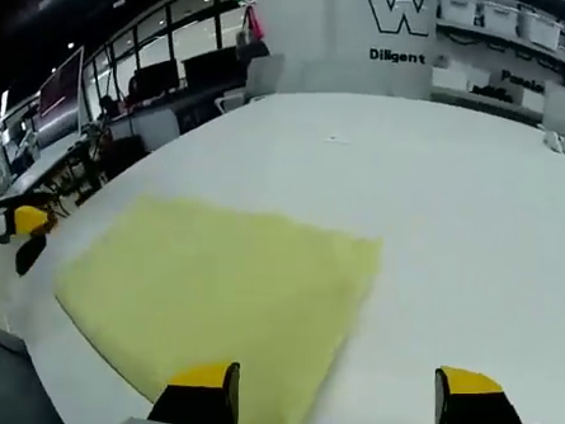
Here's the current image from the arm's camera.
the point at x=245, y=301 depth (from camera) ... 20.8 centimeters
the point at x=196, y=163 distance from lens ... 50.9 centimeters
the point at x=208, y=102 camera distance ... 222.1 centimeters
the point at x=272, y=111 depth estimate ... 81.4 centimeters
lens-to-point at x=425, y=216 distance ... 26.8 centimeters
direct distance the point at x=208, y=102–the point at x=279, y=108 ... 166.5 centimeters
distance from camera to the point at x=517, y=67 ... 148.5 centimeters
